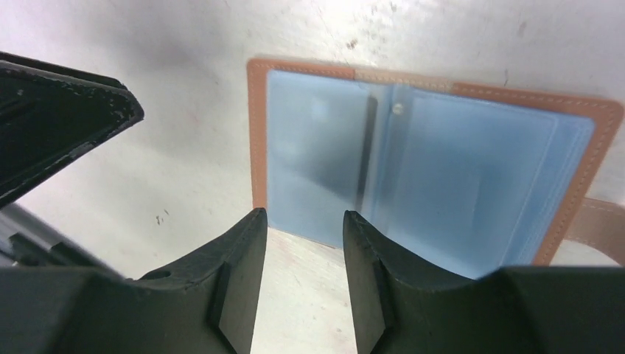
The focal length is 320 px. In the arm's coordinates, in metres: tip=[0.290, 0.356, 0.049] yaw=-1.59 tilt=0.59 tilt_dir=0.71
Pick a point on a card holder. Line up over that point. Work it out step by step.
Card holder: at (452, 166)
Going straight down, the gripper lands at: (332, 181)
Offset right in the image ~ 0.060 m
Offset up in the image ~ 0.020 m
Image right, in the arm's axes = (cos(yaw), sin(yaw)) = (cos(-1.59), sin(-1.59)) = (-0.019, -1.000)
Image up, in the arm's axes = (-sin(yaw), cos(yaw)) = (1.000, -0.019)
Move = offset right * image right + offset up * image up = 0.060 * (-0.019, -1.000) + 0.020 * (1.000, -0.019) = (0.019, -0.060) m
Goal = tip + move = (0.290, 0.356) + (0.019, -0.060) = (0.309, 0.296) m
Length of the move = sqrt(0.019**2 + (-0.060)**2) = 0.063 m
Lined up to begin with (within 0.02 m)? 0.063 >= 0.02, so no
